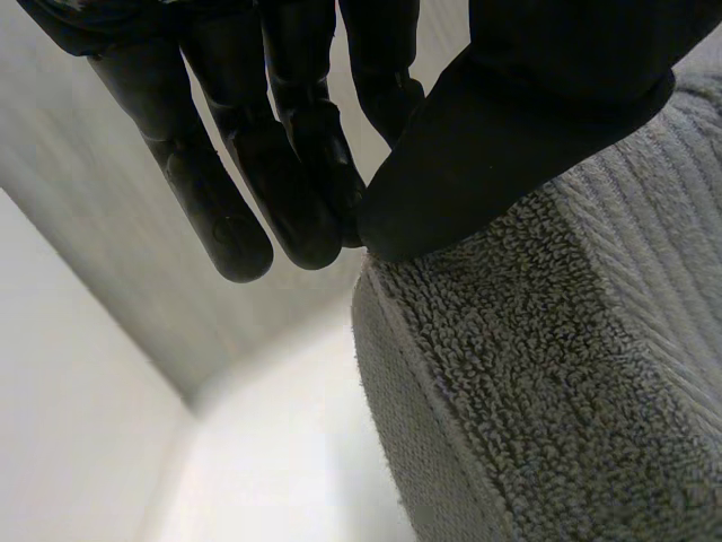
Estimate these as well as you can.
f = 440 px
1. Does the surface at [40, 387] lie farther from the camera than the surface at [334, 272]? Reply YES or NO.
NO
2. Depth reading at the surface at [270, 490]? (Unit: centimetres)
The surface at [270, 490] is at a depth of 36.5 centimetres.
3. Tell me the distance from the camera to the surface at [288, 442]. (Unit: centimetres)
The distance between the lens and the surface at [288, 442] is 41.5 centimetres.
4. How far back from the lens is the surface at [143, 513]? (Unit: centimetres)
The surface at [143, 513] appears at a camera distance of 41.6 centimetres.
